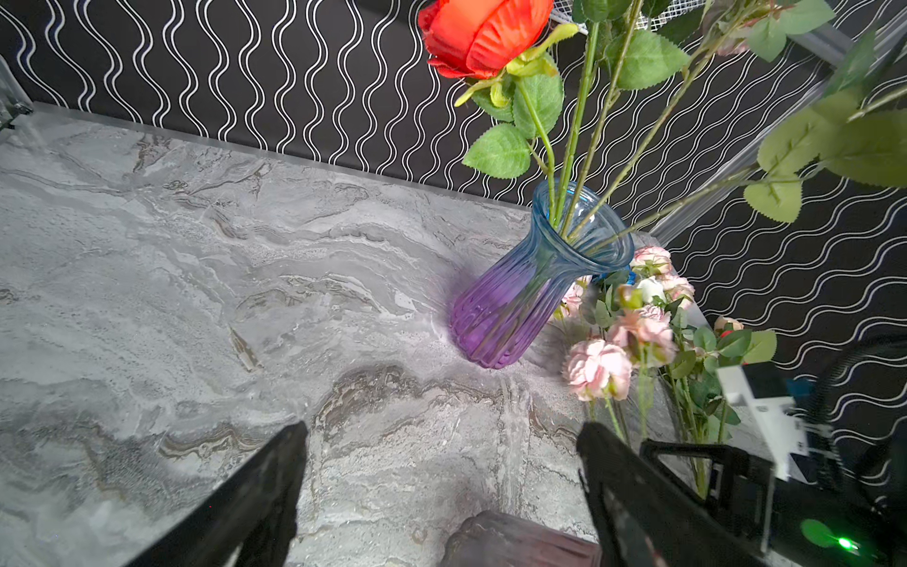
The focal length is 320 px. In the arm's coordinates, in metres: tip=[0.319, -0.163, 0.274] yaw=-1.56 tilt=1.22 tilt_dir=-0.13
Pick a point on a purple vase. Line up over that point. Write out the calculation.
Purple vase: at (502, 312)
Spot straight below the gripper: (345, 525)
Error right in the picture ≈ 0.123 m
Error up in the picture ≈ 0.173 m
Picture right, in the arm's axes = (cos(yaw), sin(yaw)) = (cos(-1.56), sin(-1.56)) = (0.011, -1.000)
Picture up, in the arm's axes = (-sin(yaw), cos(yaw)) = (1.000, 0.011)
Move = error right × picture right + error up × picture up = 0.123 × (0.011, -1.000) + 0.173 × (1.000, 0.011) = (0.174, -0.121) m
Goal = tip + move = (0.319, -0.163) + (0.174, -0.121) = (0.493, -0.284) m
Length of the move = √(0.174² + (-0.121)²) = 0.212 m
Already lined up (within 0.02 m)? 0.212 ≥ 0.02, so no
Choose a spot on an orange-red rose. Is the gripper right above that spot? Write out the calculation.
Orange-red rose: at (476, 32)
Spot straight below the gripper: (345, 525)
Error right in the picture ≈ -0.004 m
Error up in the picture ≈ 0.172 m
Picture right, in the arm's axes = (cos(yaw), sin(yaw)) = (cos(-1.56), sin(-1.56)) = (0.011, -1.000)
Picture up, in the arm's axes = (-sin(yaw), cos(yaw)) = (1.000, 0.011)
Move = error right × picture right + error up × picture up = -0.004 × (0.011, -1.000) + 0.172 × (1.000, 0.011) = (0.172, 0.006) m
Goal = tip + move = (0.319, -0.163) + (0.172, 0.006) = (0.491, -0.157) m
Length of the move = √(0.172² + 0.006²) = 0.172 m
Lined up (within 0.02 m)? 0.172 ≥ 0.02, so no
